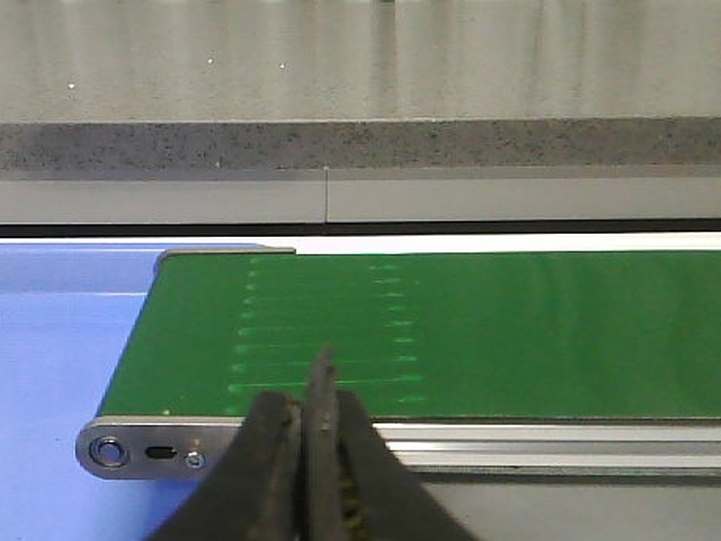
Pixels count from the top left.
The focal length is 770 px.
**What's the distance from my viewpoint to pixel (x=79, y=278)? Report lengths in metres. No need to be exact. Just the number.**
0.52

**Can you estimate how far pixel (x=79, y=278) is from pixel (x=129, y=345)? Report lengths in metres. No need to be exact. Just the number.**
0.20

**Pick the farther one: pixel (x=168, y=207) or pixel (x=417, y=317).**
pixel (x=168, y=207)

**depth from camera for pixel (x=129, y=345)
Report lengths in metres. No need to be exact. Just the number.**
0.35

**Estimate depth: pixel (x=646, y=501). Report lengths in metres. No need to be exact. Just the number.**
0.33

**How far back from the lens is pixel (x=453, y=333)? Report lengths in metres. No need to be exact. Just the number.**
0.36

